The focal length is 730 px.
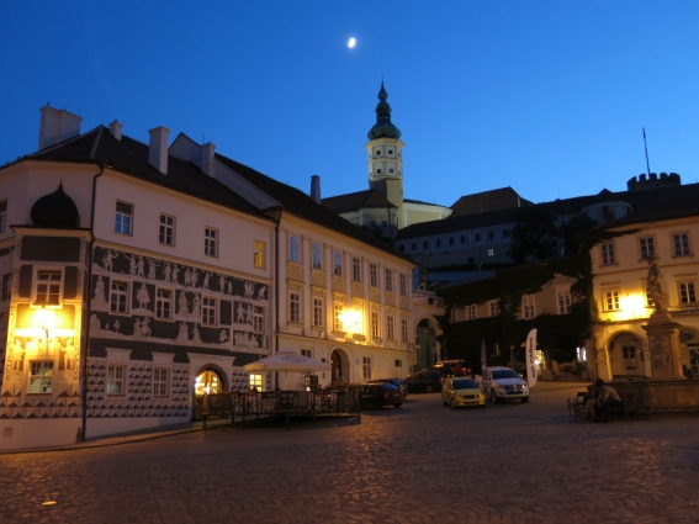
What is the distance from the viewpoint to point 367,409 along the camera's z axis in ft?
112

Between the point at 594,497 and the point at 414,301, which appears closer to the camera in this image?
the point at 594,497

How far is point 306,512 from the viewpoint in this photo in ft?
30.5

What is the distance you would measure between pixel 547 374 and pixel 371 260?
14.9 metres

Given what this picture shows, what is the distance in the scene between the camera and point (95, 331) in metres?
28.8

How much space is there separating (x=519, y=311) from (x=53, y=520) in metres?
48.7

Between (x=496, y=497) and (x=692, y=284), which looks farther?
(x=692, y=284)

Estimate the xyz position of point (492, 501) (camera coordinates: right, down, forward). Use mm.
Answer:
(1858, 3108, 9542)

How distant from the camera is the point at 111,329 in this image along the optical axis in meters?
29.5

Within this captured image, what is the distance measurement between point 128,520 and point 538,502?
518 centimetres

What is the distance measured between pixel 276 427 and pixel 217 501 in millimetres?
16782

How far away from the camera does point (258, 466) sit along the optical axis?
47.1ft

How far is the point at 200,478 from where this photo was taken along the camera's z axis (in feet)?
42.3

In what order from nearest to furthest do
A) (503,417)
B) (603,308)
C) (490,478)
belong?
1. (490,478)
2. (503,417)
3. (603,308)

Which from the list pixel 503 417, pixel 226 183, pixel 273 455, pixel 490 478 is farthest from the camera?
pixel 226 183

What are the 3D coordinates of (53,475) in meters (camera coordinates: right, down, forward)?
(-5.97, 4.31, 14.85)

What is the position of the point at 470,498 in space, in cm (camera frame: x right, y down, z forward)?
(161, 315, 979)

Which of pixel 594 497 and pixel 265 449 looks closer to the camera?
pixel 594 497

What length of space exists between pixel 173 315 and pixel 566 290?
30929 mm

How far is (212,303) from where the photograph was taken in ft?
115

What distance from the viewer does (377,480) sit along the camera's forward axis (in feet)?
38.8

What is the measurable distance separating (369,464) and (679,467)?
5.45 meters

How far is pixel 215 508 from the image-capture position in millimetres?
9840
